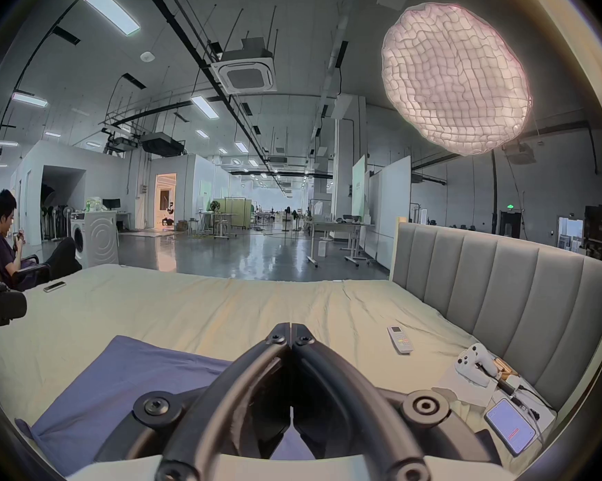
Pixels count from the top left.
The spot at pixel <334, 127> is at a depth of 625 cm.
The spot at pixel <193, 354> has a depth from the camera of 39 cm.
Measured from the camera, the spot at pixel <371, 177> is 393 cm away.
